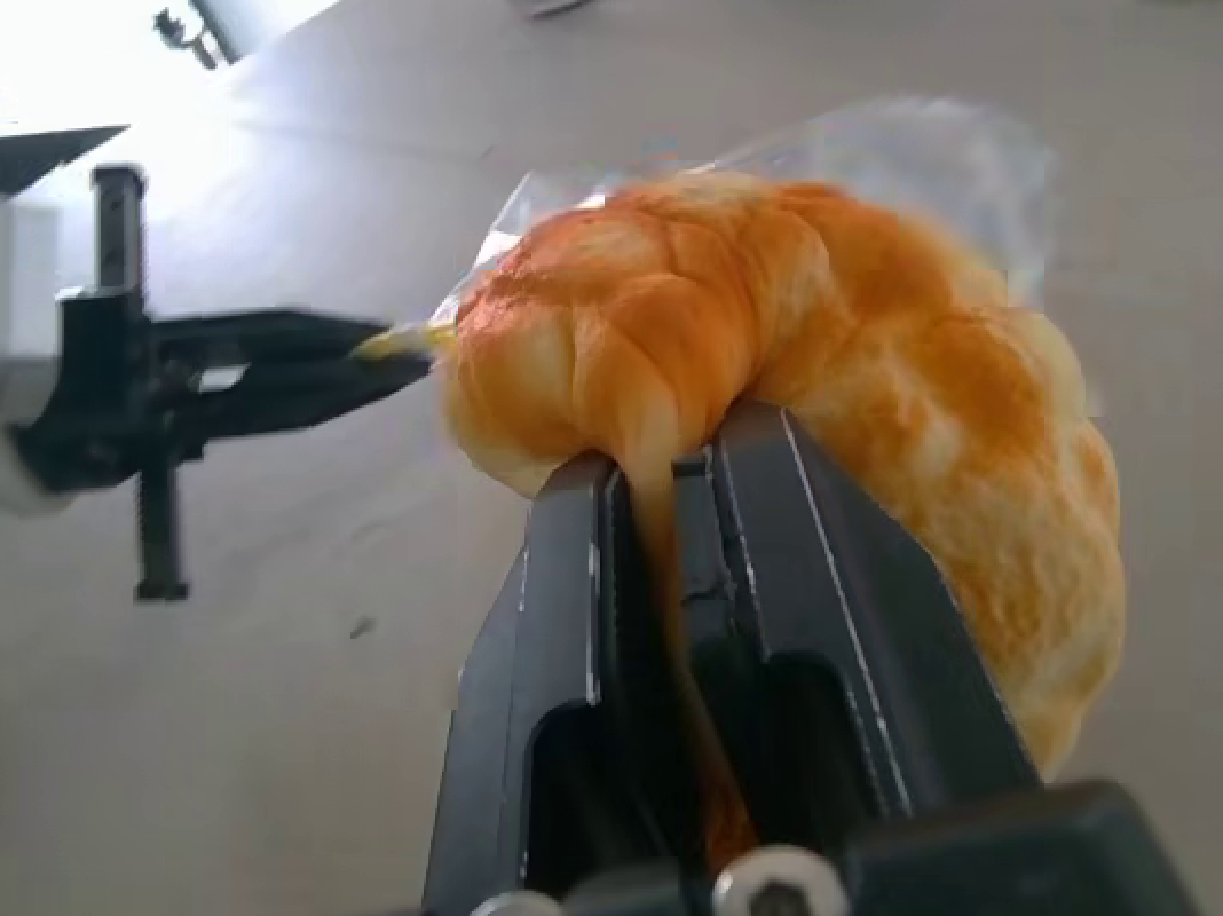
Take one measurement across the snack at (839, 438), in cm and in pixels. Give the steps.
Actual size: about 8.3 cm
Edges: (469, 294), (1116, 547)
Size in pixels = sqrt((1116 - 469)^2 + (547 - 294)^2) = 695 px
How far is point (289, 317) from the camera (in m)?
0.253
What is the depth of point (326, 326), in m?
0.260
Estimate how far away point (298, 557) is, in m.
0.290
